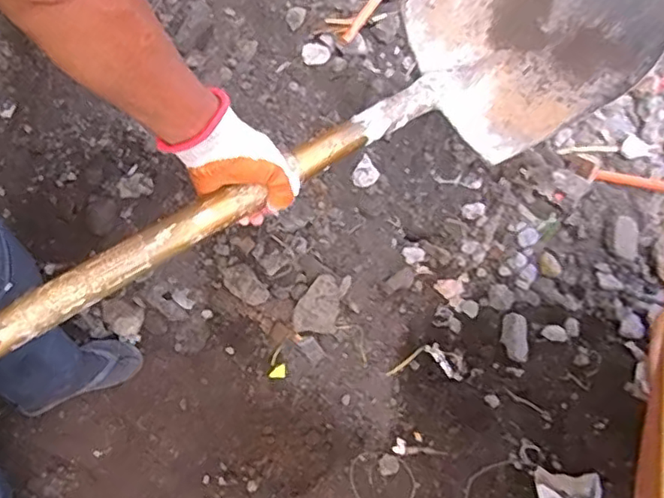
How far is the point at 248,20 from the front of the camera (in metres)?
1.396

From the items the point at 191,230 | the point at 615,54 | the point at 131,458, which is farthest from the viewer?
the point at 131,458

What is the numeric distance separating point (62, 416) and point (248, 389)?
1.161ft

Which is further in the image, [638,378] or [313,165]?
[638,378]

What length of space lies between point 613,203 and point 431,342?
47.4 cm

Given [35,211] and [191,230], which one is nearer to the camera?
[191,230]

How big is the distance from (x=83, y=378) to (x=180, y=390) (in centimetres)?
18.5

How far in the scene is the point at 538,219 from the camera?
1.283m

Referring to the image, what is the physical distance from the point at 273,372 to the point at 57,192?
577 mm

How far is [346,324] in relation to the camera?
3.993 feet

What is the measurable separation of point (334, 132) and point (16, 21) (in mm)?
360

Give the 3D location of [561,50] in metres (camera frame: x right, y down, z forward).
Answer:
(0.259, -0.233, 0.770)

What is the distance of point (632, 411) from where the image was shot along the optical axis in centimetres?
120.2

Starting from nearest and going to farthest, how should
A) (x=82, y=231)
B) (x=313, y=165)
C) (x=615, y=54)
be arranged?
(x=313, y=165) → (x=615, y=54) → (x=82, y=231)

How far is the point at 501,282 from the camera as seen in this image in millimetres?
1262

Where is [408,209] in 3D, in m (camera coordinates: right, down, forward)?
(0.146, -0.083, 1.304)

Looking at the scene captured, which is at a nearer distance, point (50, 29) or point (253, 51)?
point (50, 29)

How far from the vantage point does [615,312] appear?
1.298 m

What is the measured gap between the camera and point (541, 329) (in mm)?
1238

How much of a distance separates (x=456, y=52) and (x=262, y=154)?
332 millimetres

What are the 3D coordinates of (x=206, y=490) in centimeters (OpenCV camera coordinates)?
(-22.1, 41.6, 101.0)

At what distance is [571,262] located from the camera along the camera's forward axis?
4.253 ft

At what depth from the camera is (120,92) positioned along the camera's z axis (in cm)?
42.4
